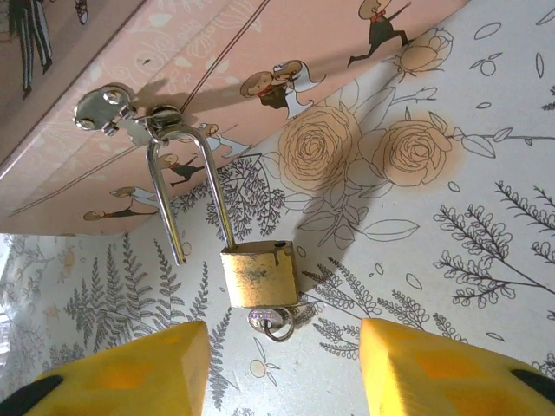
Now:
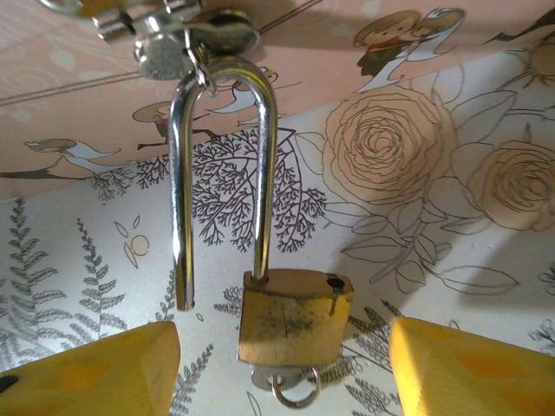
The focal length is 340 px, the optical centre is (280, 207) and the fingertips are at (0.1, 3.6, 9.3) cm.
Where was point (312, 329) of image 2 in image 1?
[267, 277]
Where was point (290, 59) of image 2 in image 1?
[214, 115]
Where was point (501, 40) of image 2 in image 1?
[360, 59]
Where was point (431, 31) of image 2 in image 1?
[290, 74]
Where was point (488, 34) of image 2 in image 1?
[341, 60]
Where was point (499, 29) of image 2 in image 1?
[345, 56]
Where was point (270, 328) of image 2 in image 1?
[241, 279]
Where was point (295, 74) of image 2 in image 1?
[227, 121]
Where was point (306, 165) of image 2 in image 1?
[270, 175]
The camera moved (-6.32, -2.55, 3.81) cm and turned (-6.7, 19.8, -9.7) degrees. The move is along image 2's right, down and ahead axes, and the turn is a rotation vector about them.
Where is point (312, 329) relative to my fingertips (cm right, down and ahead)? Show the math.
In image 1: (267, 277)
Lens distortion: small
Corrected for the turn = (267, 277) rotated by (6.7, -19.8, 9.7) degrees = (135, 226)
Parallax in x = 135 - 312 = -177 px
Pixels from centre = 135 - 280 = -145 px
Depth = (focal length * move right - pixels from centre * move ahead) / parallax = (340 * (-6.32) - (-145) * 3.81) / (-177) = (-2148.8 - (-552.45)) / (-177) = -1596.35 / (-177) = 9.0 cm
Right of the camera = (x - centre x) * depth / focal length = (312 - 280) * 9.0 / 340 = 0.8 cm
Down from the camera = (y - centre y) * depth / focal length = (329 - 207) * 9.0 / 340 = 3.2 cm
Offset = (right, down, depth) - fingertips = (0.8, 3.2, 9.0) - (0.1, 3.6, 9.3) = (0.7, -0.4, -0.3) cm
Between the fingers? yes
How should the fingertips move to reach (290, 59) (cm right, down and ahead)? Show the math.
In image 1: (214, 115)
Lens distortion: small
Corrected for the turn = (214, 115) rotated by (6.7, -19.8, 9.7) degrees = (96, 32)
Parallax in x = 96 - 290 = -194 px
Pixels from centre = 96 - 280 = -184 px
Depth = (focal length * move right - pixels from centre * move ahead) / parallax = (340 * (-6.32) - (-184) * 3.81) / (-194) = (-2148.8 - (-701.04)) / (-194) = -1447.76 / (-194) = 7.5 cm
Right of the camera = (x - centre x) * depth / focal length = (290 - 280) * 7.5 / 340 = 0.2 cm
Down from the camera = (y - centre y) * depth / focal length = (59 - 207) * 7.5 / 340 = -3.3 cm
Offset = (right, down, depth) - fingertips = (0.2, -3.3, 7.5) - (0.1, 3.6, 9.3) = (0.1, -6.9, -1.8) cm
Between the fingers? no
